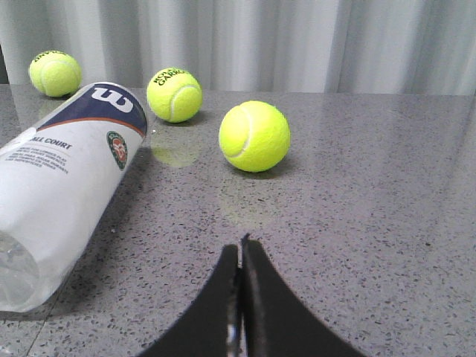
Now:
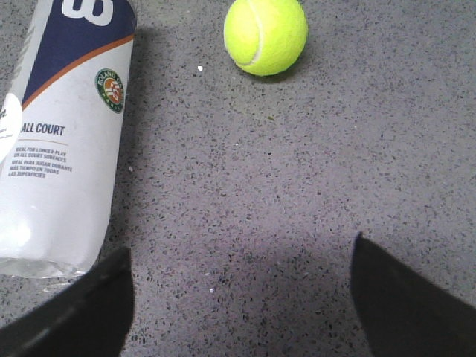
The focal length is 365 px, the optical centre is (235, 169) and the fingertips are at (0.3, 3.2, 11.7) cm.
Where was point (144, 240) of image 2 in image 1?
[113, 289]
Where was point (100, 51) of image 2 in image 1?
[116, 121]
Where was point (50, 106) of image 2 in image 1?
[63, 132]
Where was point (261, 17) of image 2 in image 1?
[251, 114]
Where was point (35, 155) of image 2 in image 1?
[37, 153]
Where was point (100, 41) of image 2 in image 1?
[118, 117]
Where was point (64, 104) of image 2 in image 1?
[76, 134]
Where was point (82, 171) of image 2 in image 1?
[76, 178]
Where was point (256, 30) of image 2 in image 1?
[246, 122]
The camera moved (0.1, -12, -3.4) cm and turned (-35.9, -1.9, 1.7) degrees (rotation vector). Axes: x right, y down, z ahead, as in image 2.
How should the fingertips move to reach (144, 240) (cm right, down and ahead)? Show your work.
Same point in image 1: (113, 289)
Lens distortion: small
With the camera's turn undone = (113, 289) rotated by (35.9, 1.9, -1.7) degrees = (127, 56)
Disparity in y = 56 - 240 = -184 px
Pixels from centre = 56 - 169 = -113 px
Depth = (focal length * move down - pixels from centre * move ahead) / disparity = (365 * (-12) - (-113) * (-3.4)) / (-184) = (-4380 - 384.2) / (-184) = -4764.2 / (-184) = 25.9 cm
Right of the camera = (x - centre x) * depth / focal length = (144 - 235) * 25.9 / 365 = -6.5 cm
Down from the camera = (y - centre y) * depth / focal length = (240 - 169) * 25.9 / 365 = 5.0 cm
Offset = (right, down, depth) - fingertips = (-6.5, 5.0, 25.9) - (0.3, 3.2, 11.7) = (-6.8, 1.8, 14.2) cm
Between the fingers? no
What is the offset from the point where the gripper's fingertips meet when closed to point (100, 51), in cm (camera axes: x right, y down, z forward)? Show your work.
Same point in image 1: (116, 121)
Lens distortion: small
With the camera's turn undone = (116, 121) rotated by (35.9, 1.9, -1.7) degrees = (84, -168)
Disparity in y = -168 - 51 = -219 px
Pixels from centre = -168 - 169 = -337 px
Depth = (focal length * move down - pixels from centre * move ahead) / disparity = (365 * (-12) - (-337) * (-3.4)) / (-219) = (-4380 - 1145.8) / (-219) = -5525.8 / (-219) = 25.2 cm
Right of the camera: about -9.2 cm
Down from the camera: about -8.1 cm
Offset = (right, down, depth) - fingertips = (-9.2, -8.1, 25.2) - (0.3, 3.2, 11.7) = (-9.5, -11.3, 13.5) cm
Between the fingers? no
